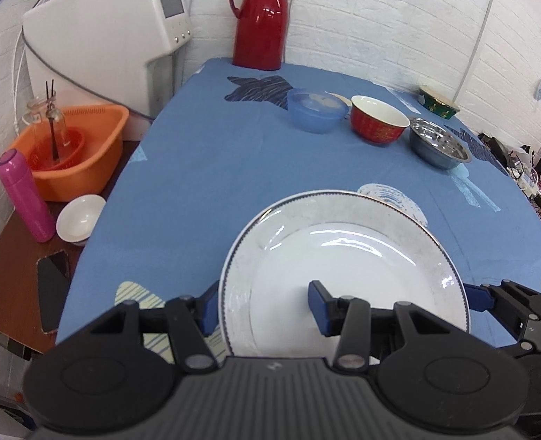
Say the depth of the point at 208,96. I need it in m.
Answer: 0.442 m, roughly.
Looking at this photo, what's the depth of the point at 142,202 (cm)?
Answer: About 24.9 cm.
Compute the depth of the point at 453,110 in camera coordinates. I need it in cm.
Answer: The depth is 62.3 cm.
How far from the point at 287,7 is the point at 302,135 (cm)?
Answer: 45.4 cm
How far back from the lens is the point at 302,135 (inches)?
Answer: 15.0 in or so.
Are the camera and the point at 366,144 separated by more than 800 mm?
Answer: no
